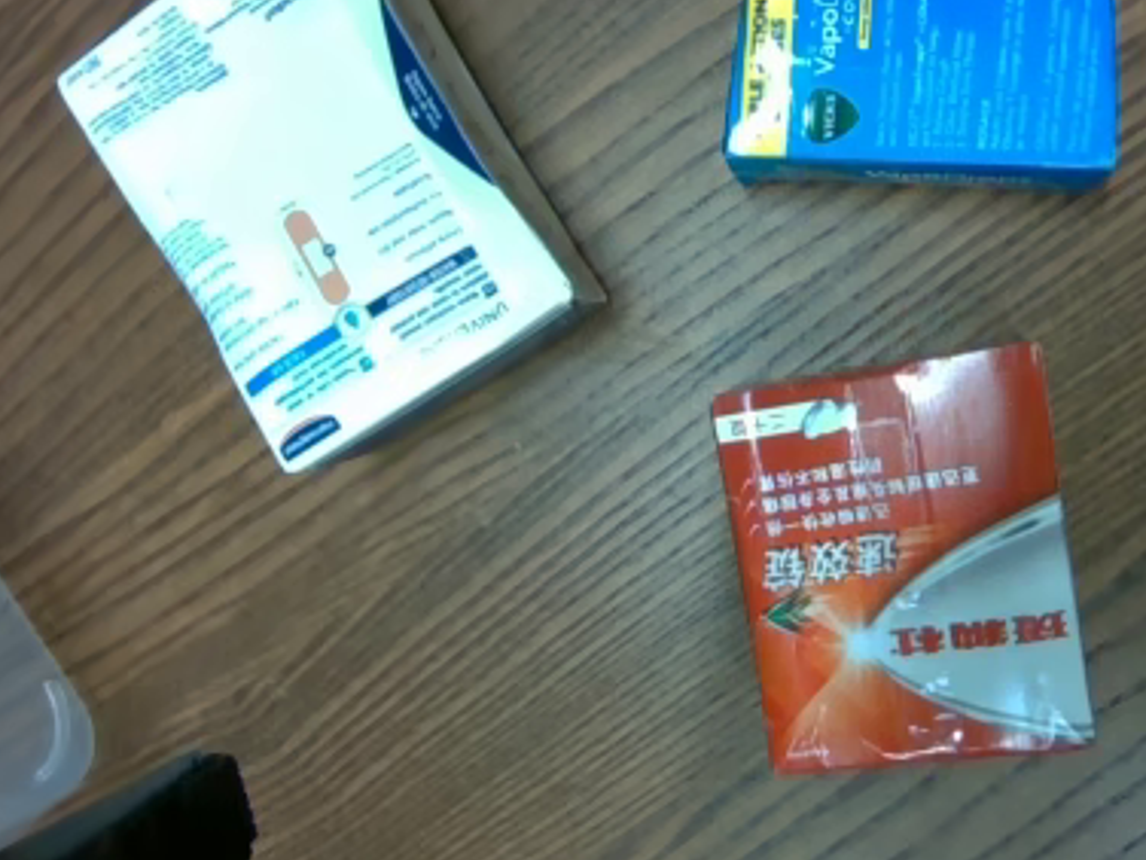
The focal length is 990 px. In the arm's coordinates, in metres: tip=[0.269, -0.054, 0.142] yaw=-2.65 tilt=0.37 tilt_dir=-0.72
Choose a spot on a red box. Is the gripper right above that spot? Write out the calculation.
Red box: at (885, 465)
Where the gripper would land: (783, 562)
Error right in the image ≈ 0.022 m
Error up in the image ≈ 0.022 m
Image right, in the arm's axes = (cos(yaw), sin(yaw)) = (cos(-2.65), sin(-2.65)) = (-0.882, -0.472)
Image up, in the arm's axes = (-sin(yaw), cos(yaw)) = (0.472, -0.882)
Move = error right × image right + error up × image up = 0.022 × (-0.882, -0.472) + 0.022 × (0.472, -0.882) = (-0.009, -0.030) m
New position = tip + move = (0.269, -0.054) + (-0.009, -0.030) = (0.260, -0.084) m
Length of the move = √((-0.009)² + (-0.030)²) = 0.031 m
Lined up (within 0.02 m)? 0.031 ≥ 0.02, so no
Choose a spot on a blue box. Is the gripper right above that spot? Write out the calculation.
Blue box: at (928, 65)
Where the gripper would land: (783, 562)
Error right in the image ≈ 0.029 m
Error up in the image ≈ 0.105 m
Image right, in the arm's axes = (cos(yaw), sin(yaw)) = (cos(-2.65), sin(-2.65)) = (-0.882, -0.472)
Image up, in the arm's axes = (-sin(yaw), cos(yaw)) = (0.472, -0.882)
Move = error right × image right + error up × image up = 0.029 × (-0.882, -0.472) + 0.105 × (0.472, -0.882) = (0.024, -0.106) m
New position = tip + move = (0.269, -0.054) + (0.024, -0.106) = (0.293, -0.160) m
Length of the move = √(0.024² + (-0.106)²) = 0.109 m
Lined up (within 0.02 m)? 0.109 ≥ 0.02, so no
